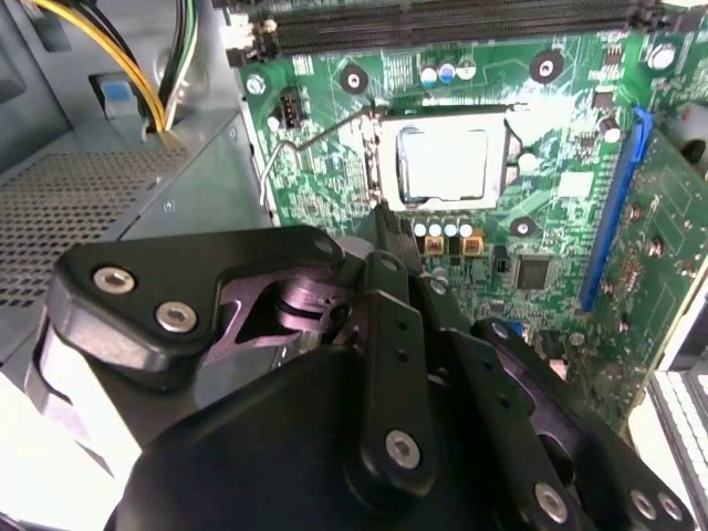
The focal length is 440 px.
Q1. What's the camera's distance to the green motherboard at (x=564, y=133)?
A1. 7.1 in

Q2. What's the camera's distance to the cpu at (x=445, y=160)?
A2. 7.5 in

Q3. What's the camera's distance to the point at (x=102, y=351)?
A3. 2.7 in

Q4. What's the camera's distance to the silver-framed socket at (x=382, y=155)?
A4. 7.6 in

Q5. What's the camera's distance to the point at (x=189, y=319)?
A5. 2.9 in

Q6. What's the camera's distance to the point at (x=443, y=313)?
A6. 4.5 in

